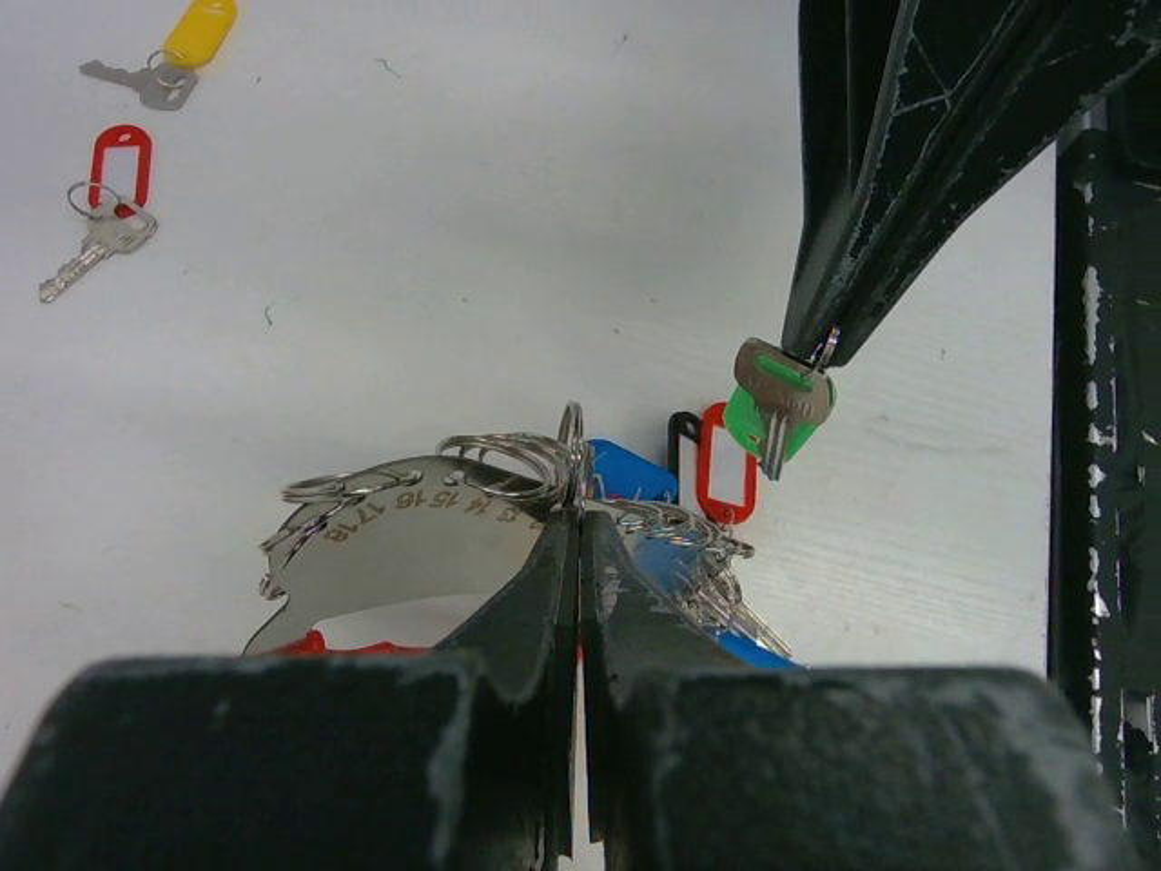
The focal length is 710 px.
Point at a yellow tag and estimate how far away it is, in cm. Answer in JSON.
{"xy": [195, 40], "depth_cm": 32.1}
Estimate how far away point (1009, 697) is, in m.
0.032
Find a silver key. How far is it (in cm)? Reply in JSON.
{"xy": [111, 234], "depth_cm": 28.5}
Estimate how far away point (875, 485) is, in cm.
25.9
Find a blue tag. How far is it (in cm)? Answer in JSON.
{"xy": [626, 476], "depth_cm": 24.1}
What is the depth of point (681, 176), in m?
0.306
